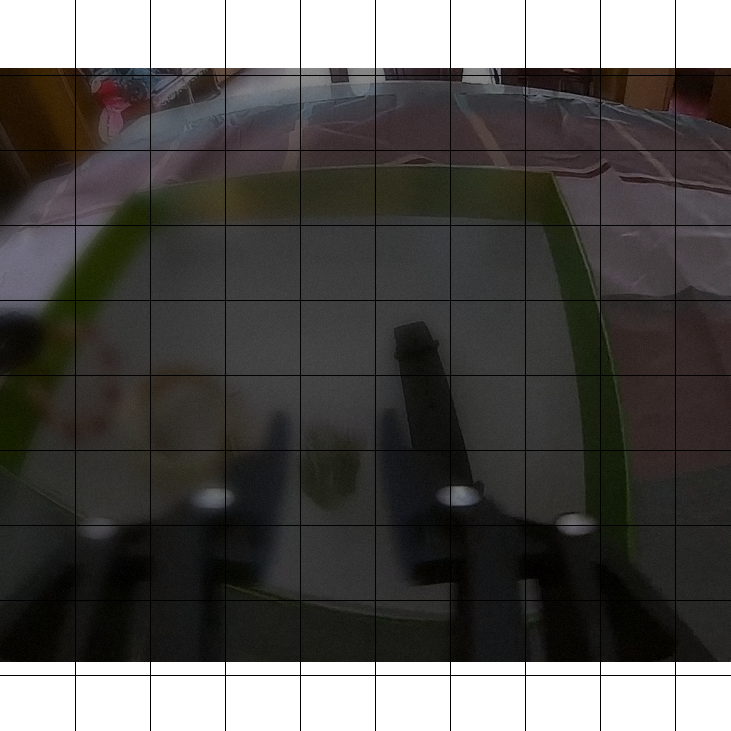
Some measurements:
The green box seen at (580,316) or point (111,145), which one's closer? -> green box seen at (580,316)
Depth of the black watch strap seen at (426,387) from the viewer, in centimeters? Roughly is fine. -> 17
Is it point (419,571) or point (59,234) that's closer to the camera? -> point (419,571)
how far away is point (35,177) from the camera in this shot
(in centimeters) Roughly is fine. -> 254
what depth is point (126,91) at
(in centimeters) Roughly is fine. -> 192
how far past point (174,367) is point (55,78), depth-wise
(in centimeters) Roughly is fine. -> 145
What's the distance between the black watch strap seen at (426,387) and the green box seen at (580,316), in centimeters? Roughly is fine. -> 7
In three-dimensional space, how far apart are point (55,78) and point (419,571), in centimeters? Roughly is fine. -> 347
